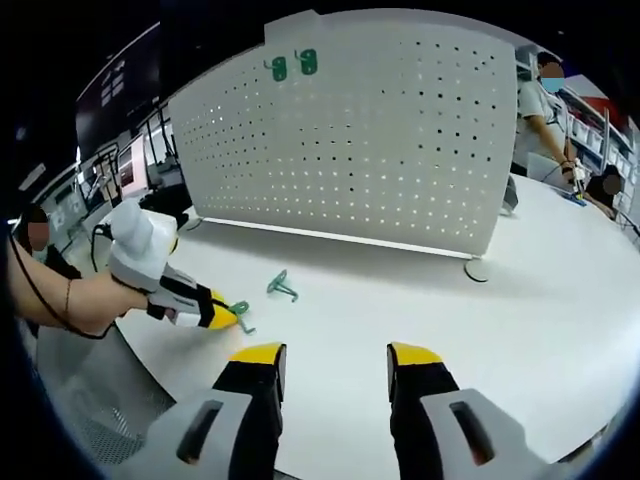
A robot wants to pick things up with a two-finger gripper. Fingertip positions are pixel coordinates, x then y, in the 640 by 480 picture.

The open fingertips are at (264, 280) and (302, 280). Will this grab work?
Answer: Yes

